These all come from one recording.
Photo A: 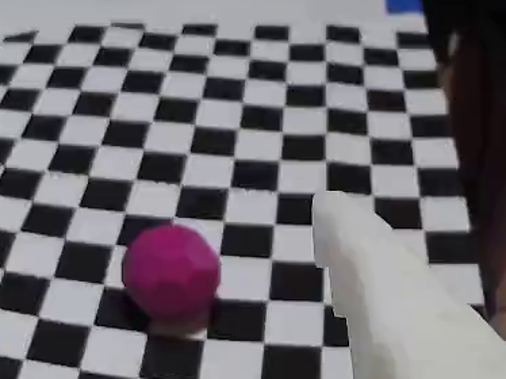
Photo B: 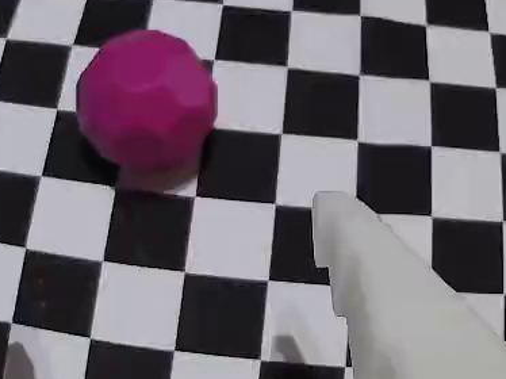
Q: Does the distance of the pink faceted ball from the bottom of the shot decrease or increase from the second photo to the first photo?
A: decrease
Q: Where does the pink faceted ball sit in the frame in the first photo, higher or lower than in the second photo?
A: lower
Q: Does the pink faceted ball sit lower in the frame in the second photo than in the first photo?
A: no
